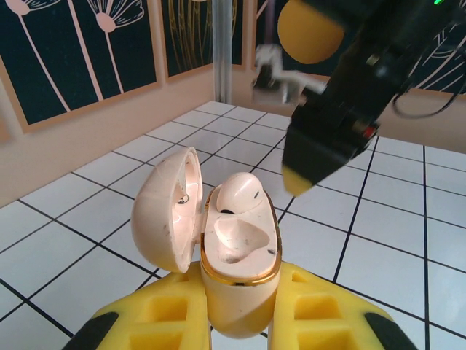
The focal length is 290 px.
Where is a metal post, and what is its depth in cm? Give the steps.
Location: (220, 63)
Endpoints: (212, 51), (231, 51)
Size in the image = 231 - 212 = 19 px
Actual size ≈ 5.5 cm
Depth = focal length * actual size / size in the image = 290 * 5.5 / 19 = 83.9 cm
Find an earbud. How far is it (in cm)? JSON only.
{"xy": [242, 193], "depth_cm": 8.8}
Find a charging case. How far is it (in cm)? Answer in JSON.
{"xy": [235, 231], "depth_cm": 8.4}
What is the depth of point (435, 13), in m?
0.215
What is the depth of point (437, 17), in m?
0.217
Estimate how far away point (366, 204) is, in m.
0.481
